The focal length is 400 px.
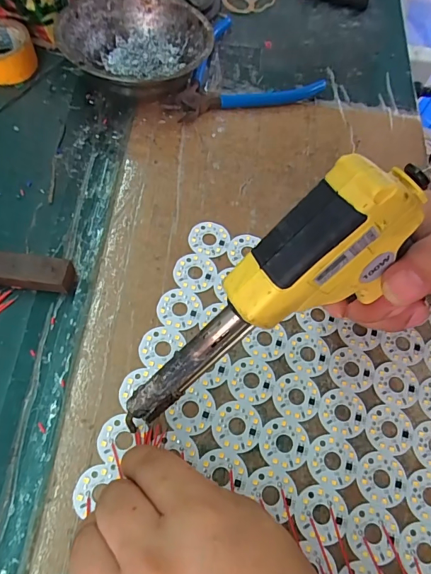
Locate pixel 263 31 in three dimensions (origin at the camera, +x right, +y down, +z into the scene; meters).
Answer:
(0.049, -0.262, 0.430)

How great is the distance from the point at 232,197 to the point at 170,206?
50 millimetres

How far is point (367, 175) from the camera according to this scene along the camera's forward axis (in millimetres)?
155

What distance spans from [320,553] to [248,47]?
0.44 meters

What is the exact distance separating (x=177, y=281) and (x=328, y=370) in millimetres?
121

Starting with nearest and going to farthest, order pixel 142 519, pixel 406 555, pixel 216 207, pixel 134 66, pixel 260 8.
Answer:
pixel 142 519 → pixel 406 555 → pixel 216 207 → pixel 134 66 → pixel 260 8

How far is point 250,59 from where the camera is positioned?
0.41 meters

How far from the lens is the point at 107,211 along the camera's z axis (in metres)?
0.31

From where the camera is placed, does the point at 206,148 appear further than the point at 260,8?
No

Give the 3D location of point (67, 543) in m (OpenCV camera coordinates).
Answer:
(-0.080, 0.140, 0.205)

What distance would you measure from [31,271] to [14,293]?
2.4cm

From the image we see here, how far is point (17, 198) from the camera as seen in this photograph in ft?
1.02

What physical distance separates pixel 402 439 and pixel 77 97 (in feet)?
1.24

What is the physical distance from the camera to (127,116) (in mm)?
358

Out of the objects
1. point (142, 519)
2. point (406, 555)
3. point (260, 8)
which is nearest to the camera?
point (142, 519)

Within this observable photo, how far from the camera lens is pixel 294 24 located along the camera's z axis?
1.448 feet

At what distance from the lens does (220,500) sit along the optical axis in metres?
0.15

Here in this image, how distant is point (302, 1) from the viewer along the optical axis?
462 mm

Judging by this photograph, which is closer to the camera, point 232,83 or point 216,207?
point 216,207

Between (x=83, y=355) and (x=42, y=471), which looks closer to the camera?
(x=42, y=471)

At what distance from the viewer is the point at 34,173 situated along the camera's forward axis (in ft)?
1.05

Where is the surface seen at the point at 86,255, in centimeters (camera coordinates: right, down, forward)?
(-9.4, -2.2, 29.2)

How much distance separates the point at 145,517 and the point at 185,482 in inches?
0.80
